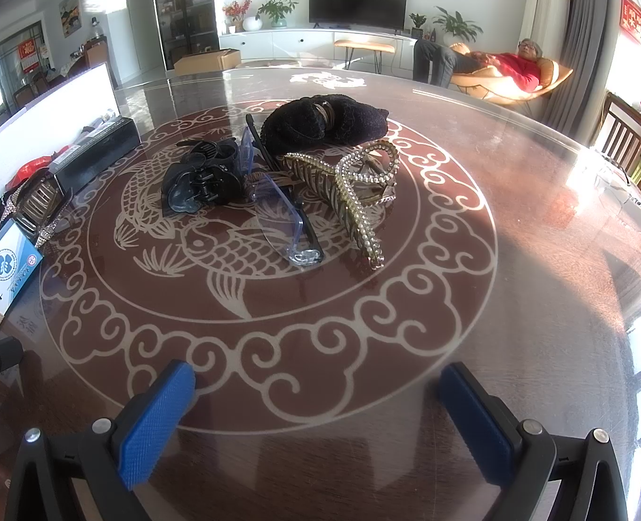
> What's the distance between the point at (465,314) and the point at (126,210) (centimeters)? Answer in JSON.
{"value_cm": 23.0}
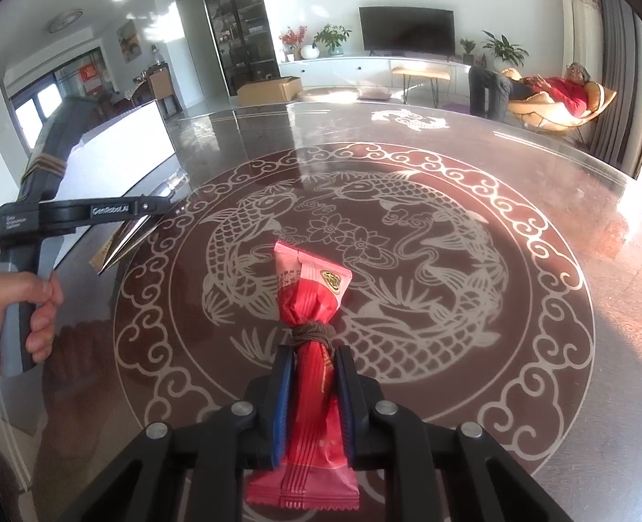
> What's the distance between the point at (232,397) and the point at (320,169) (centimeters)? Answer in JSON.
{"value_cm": 21.3}
